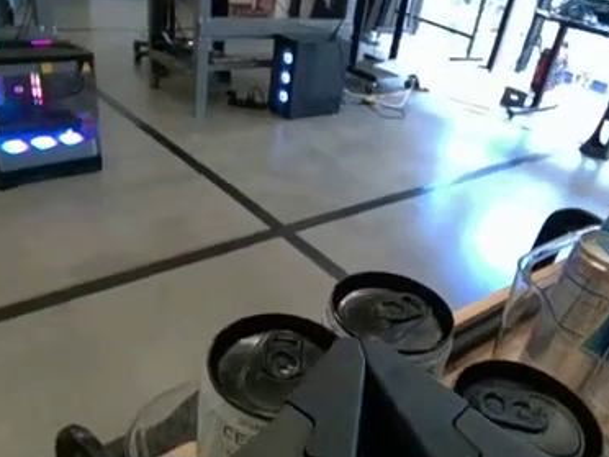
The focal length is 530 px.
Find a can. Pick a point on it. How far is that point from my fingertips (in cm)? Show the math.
Where the fingertips would meet: pixel (360, 367), depth ≈ 11.0 cm
Can: pixel (264, 351), depth ≈ 20.2 cm
Forward = object depth − fingertip depth = 20.2 − 11.0 = 9.2 cm
Right of the fingertips ≈ -2.8 cm
Down from the fingertips ≈ 1.0 cm
Straight-line distance = √(forward² + right² + down²) = √(9.2² + (-2.8)² + 1.0²) = 9.7 cm
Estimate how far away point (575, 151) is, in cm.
369.9
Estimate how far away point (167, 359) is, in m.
1.544
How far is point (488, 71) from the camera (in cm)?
465.3
